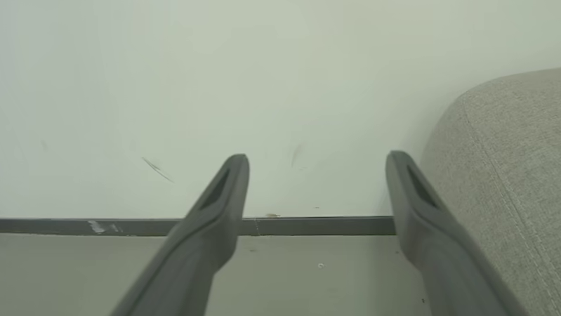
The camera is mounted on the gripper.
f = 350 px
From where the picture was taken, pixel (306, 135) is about 19.8 in away.
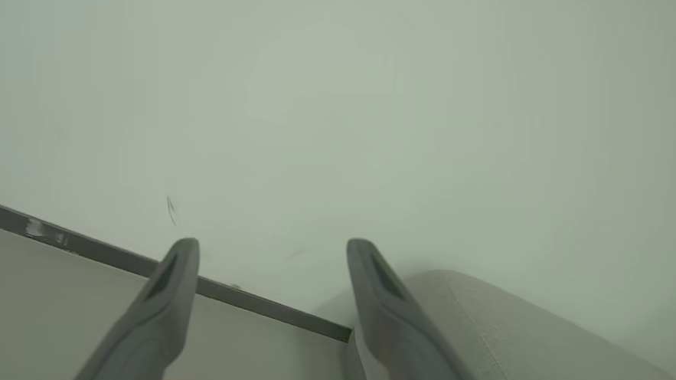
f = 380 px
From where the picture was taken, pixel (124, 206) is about 23.5 in away.
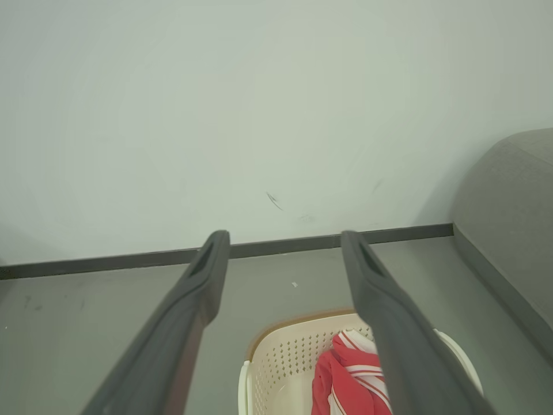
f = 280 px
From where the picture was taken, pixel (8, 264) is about 27.7 in away.
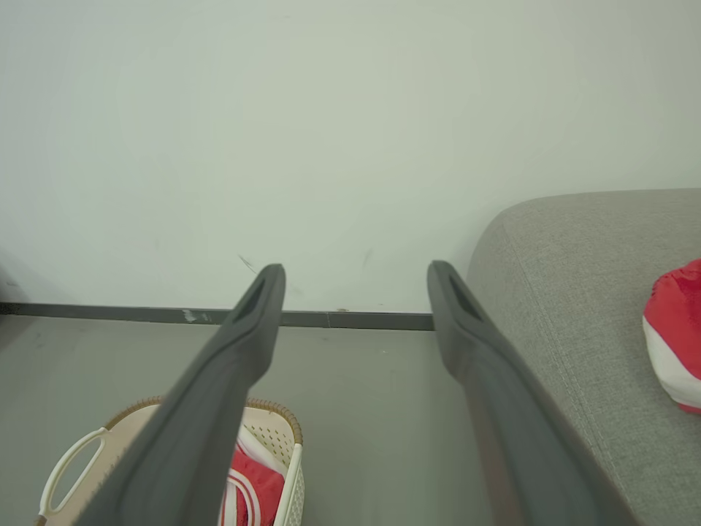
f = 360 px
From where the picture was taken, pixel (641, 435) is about 8.3 in away.
